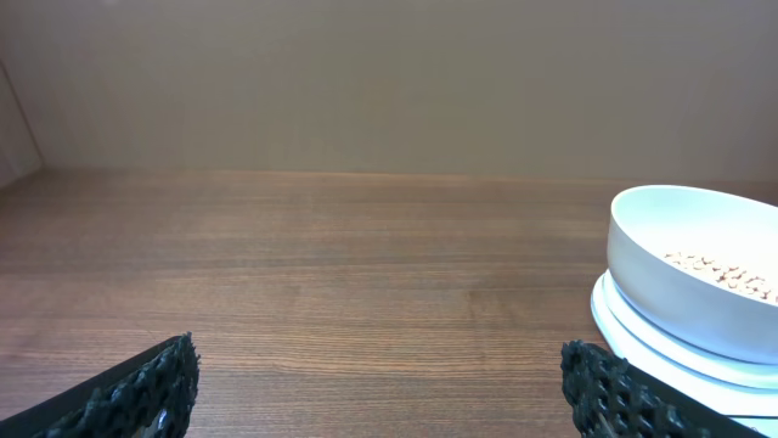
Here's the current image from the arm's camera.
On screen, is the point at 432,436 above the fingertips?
No.
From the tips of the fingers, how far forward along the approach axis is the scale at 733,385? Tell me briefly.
About 0.117 m.
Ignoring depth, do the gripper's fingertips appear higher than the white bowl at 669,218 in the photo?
No.
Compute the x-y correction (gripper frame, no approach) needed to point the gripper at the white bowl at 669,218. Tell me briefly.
It's 0.256 m to the right and 0.085 m down.
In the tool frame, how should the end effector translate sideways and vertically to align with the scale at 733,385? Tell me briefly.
Go 0.231 m to the right and 0.143 m down.
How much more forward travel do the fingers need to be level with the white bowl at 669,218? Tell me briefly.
The white bowl at 669,218 is 0.253 m ahead.
